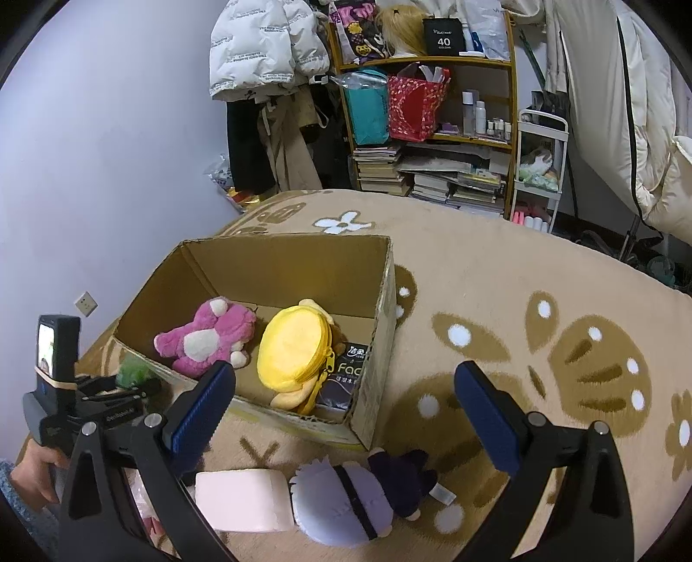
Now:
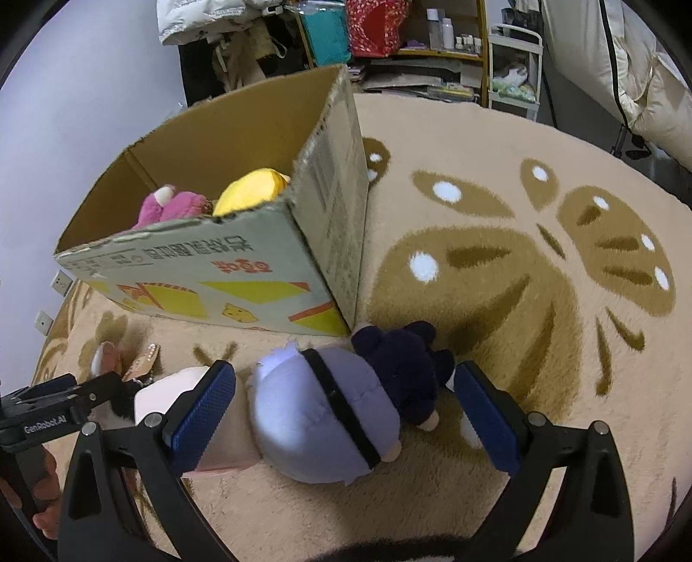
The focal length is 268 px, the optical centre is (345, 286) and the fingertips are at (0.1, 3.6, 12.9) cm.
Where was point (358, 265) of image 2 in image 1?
[379, 402]
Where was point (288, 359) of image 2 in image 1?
[324, 472]
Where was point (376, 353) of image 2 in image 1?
[384, 474]
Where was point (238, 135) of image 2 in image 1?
[289, 269]
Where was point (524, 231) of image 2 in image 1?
[515, 375]
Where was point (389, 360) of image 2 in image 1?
[392, 480]
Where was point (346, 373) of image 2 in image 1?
[363, 487]
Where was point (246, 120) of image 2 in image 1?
[298, 260]
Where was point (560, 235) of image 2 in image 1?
[546, 376]
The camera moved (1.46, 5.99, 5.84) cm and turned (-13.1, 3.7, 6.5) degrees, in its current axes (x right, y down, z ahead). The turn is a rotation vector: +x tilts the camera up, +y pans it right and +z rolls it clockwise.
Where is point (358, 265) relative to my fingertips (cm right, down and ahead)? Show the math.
In image 1: (379, 402)
Lens distortion: too large to triangulate
Depth ≈ 17.1 cm
Right of the camera = (x - centre x) · depth / focal length = (358 - 345) · 17.1 / 268 = 0.8 cm
Down from the camera = (y - centre y) · depth / focal length = (265 - 286) · 17.1 / 268 = -1.3 cm
From the fingertips = (right, down, depth) - fingertips = (0.8, -1.3, 17.1) - (0.1, 3.6, 12.9) = (0.7, -4.9, 4.2) cm
Between the fingers? no
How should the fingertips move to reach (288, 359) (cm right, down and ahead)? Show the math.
In image 1: (324, 472)
Lens distortion: significant, but it mostly cancels in the depth
With the camera's turn undone = (324, 472) rotated by (13.1, -3.7, -6.5) degrees = (326, 395)
Parallax in x = 326 - 288 = 38 px
Pixels from centre = 326 - 345 = -19 px
Depth = (focal length · move right - pixels from centre · move ahead) / parallax = (268 · 1.46 - (-19) · 5.84) / 38 = (391.28 - (-110.96)) / 38 = 502.24 / 38 = 13.2 cm
Right of the camera = (x - centre x) · depth / focal length = (288 - 345) · 13.2 / 268 = -2.8 cm
Down from the camera = (y - centre y) · depth / focal length = (359 - 286) · 13.2 / 268 = 3.6 cm
From the fingertips = (right, down, depth) - fingertips = (-2.8, 3.6, 13.2) - (0.1, 3.6, 12.9) = (-2.9, 0.0, 0.3) cm
Between the fingers? maybe
